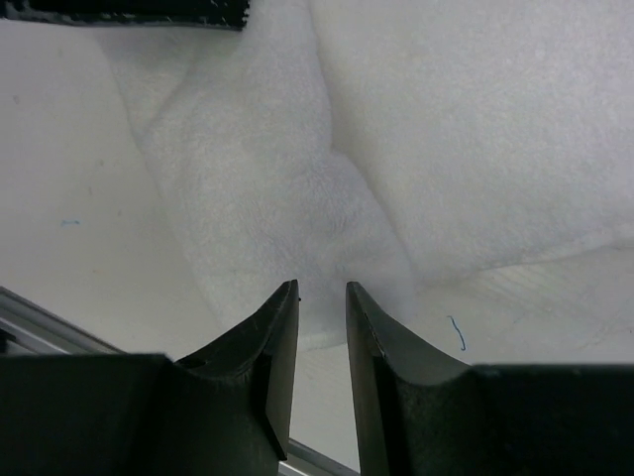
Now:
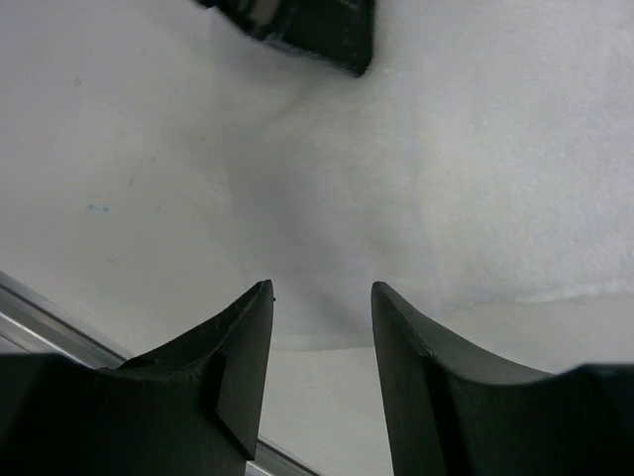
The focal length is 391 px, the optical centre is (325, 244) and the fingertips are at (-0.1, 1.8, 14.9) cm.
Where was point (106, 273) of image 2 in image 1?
[93, 282]
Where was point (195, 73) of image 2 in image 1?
[104, 68]
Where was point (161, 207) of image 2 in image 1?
[121, 212]
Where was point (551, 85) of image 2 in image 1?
out of view
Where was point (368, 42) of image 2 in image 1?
out of view
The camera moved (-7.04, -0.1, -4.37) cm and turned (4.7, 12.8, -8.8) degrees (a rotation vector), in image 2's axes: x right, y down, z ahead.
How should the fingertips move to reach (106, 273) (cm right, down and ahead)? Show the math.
In image 1: (93, 282)
Lens distortion: small
With the camera's turn undone = (93, 282) rotated by (-4.7, -12.8, 8.8) degrees = (-55, 274)
Shift in x = -55 - 106 = -161 px
Pixels from centre = -55 - 325 = -380 px
Depth = (focal length × move right - pixels from centre × move ahead) / shift = (391 × (-7.04) - (-380) × (-4.37)) / (-161) = (-2752.64 - 1660.6) / (-161) = -4413.24 / (-161) = 27.4 cm
Right of the camera ≈ -15.5 cm
Down from the camera ≈ 2.0 cm
Offset = (right, down, depth) - fingertips = (-15.5, 2.0, 27.4) - (-0.1, 1.8, 14.9) = (-15.4, 0.2, 12.5) cm
Between the fingers? no
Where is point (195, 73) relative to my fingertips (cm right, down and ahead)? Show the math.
In image 1: (104, 68)
Lens distortion: small
With the camera's turn undone = (104, 68) rotated by (-4.7, -12.8, 8.8) degrees = (16, 39)
Shift in x = 16 - 195 = -179 px
Pixels from centre = 16 - 325 = -309 px
Depth = (focal length × move right - pixels from centre × move ahead) / shift = (391 × (-7.04) - (-309) × (-4.37)) / (-179) = (-2752.64 - 1350.33) / (-179) = -4102.97 / (-179) = 22.9 cm
Right of the camera = (x - centre x) × depth / focal length = (195 - 325) × 22.9 / 391 = -7.6 cm
Down from the camera = (y - centre y) × depth / focal length = (73 - 244) × 22.9 / 391 = -10.0 cm
Offset = (right, down, depth) - fingertips = (-7.6, -10.0, 22.9) - (-0.1, 1.8, 14.9) = (-7.5, -11.8, 8.0) cm
Between the fingers? no
